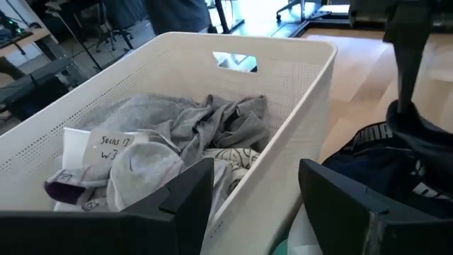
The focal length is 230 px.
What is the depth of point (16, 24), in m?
2.037
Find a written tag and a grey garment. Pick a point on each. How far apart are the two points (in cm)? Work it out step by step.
Written tag: pixel (107, 142), depth ≈ 21.7 cm
Grey garment: pixel (217, 123), depth ≈ 33.1 cm
Gap across the image ≈ 10.1 cm
Depth gap = 33.1 − 21.7 = 11.4 cm
Distance = √(gap across the image² + depth gap²) = √(10.1² + 11.4²) = 15.2 cm
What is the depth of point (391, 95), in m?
0.449
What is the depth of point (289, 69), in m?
0.281
